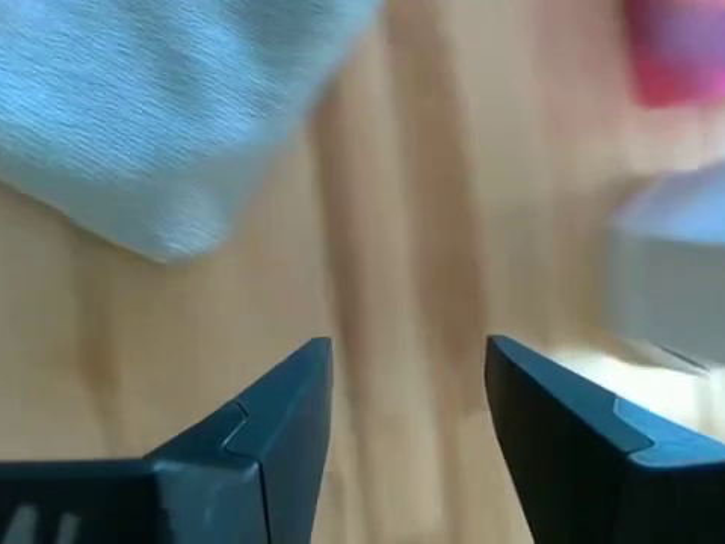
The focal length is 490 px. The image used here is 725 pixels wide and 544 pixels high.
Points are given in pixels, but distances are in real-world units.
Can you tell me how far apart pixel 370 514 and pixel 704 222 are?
0.719ft

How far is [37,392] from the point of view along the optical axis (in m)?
0.164

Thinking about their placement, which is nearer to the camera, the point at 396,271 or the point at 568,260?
the point at 396,271

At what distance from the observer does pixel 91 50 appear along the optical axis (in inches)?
6.70

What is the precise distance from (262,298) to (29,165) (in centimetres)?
9.1

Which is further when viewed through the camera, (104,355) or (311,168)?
(311,168)

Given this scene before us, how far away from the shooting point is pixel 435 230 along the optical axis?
0.239 meters

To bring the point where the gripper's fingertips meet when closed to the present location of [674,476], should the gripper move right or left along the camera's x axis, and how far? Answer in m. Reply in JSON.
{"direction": "right", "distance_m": 0.021}

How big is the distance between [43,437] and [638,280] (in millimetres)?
290

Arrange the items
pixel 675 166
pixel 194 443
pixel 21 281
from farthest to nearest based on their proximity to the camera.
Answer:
pixel 675 166, pixel 21 281, pixel 194 443

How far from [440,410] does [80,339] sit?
0.514 ft

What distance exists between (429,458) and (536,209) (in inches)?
5.66

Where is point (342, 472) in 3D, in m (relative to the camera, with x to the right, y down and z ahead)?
(-0.009, 0.087, 0.212)

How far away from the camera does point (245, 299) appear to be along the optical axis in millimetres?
197

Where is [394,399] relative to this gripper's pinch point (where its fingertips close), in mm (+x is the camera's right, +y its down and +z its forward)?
(3, 39, 116)

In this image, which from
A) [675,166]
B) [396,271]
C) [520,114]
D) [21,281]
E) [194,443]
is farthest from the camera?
[675,166]

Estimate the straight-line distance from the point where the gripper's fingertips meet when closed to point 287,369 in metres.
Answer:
0.033

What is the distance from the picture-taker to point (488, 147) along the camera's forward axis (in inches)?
10.04

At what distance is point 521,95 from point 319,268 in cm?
15.2

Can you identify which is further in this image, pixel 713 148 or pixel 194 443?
pixel 713 148

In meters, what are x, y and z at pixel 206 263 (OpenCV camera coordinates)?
(-0.060, -0.003, 0.190)

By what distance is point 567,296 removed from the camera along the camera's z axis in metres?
0.277

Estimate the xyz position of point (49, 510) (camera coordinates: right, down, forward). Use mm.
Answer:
(-23, 17, 35)

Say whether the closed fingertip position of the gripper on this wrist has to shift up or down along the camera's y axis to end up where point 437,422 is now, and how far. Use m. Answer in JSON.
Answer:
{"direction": "down", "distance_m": 0.053}

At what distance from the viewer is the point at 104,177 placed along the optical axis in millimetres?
173

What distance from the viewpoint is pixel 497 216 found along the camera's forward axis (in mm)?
256

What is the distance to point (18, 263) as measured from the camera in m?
0.163
